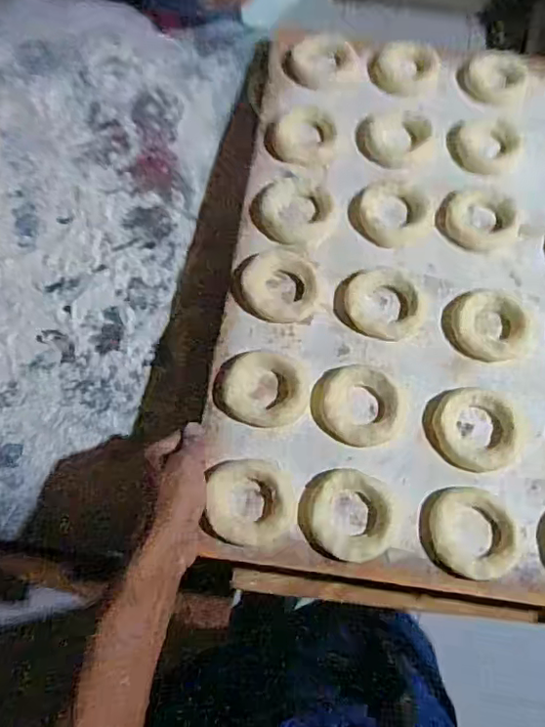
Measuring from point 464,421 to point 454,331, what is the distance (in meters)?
0.086

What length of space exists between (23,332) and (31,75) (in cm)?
31.5

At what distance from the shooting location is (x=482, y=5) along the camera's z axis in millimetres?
1743

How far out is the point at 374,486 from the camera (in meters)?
0.460

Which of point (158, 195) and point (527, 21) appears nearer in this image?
point (158, 195)

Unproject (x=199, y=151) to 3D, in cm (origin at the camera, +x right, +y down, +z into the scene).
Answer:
(-8.3, -23.8, 67.9)

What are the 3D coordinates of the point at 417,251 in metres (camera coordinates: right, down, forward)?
(0.141, -0.107, 0.569)

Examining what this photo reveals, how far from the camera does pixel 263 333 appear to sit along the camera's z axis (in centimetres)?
53.2

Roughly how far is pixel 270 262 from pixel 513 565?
341mm

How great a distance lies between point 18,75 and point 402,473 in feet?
2.056

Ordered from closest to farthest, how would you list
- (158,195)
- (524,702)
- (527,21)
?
1. (158,195)
2. (524,702)
3. (527,21)

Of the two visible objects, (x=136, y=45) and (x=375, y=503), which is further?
(x=136, y=45)

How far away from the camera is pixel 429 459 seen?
48.7 cm

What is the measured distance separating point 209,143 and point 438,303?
32.8 cm

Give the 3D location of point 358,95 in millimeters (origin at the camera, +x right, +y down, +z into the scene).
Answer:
(94, -287, 651)

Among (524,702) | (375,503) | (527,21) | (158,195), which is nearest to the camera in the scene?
(375,503)

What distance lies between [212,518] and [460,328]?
0.283 metres

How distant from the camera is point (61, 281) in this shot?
624mm

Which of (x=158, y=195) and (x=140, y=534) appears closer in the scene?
(x=140, y=534)

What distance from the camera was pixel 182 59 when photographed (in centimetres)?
71.0

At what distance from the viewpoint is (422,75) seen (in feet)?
2.173

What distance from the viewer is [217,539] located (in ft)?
1.488

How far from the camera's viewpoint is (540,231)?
588 mm
